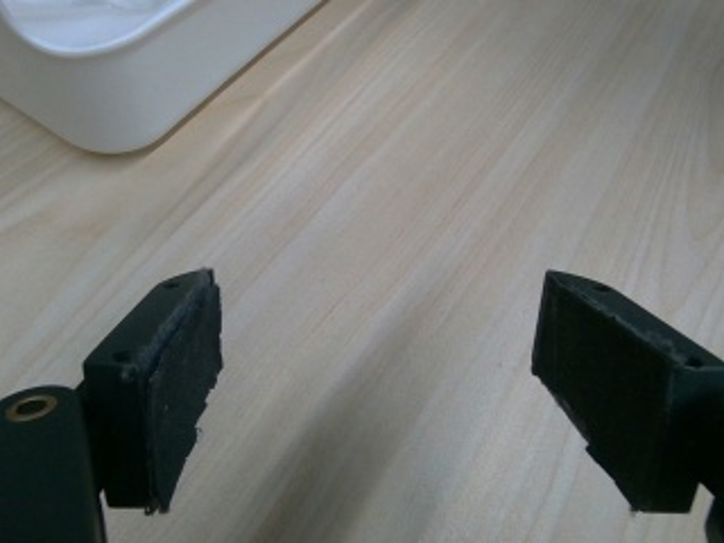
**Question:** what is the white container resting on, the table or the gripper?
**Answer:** table

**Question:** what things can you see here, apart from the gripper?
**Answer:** a white container, a wooden surface

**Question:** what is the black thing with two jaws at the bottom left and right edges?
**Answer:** gripper

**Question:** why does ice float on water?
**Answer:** it's less dense than water

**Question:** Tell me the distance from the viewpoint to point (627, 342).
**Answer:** 7.5 cm

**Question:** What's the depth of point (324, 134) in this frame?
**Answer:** 19.0 cm

